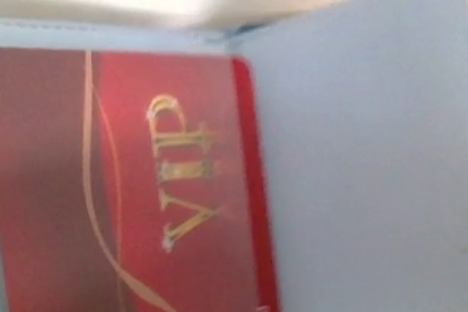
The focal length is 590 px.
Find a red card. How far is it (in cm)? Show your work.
Pixel: (124, 154)
Edge pixels: (8, 304), (271, 268)
Apparent size = sqrt((271 - 8)**2 + (304 - 268)**2) = 265 px
Actual size ~ 5.2 cm
Distance from the camera = focal length * actual size / apparent size = 590 * 5.2 / 265 = 11.6 cm
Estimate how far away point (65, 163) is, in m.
0.10
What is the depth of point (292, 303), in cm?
12.5
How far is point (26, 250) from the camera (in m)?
0.10
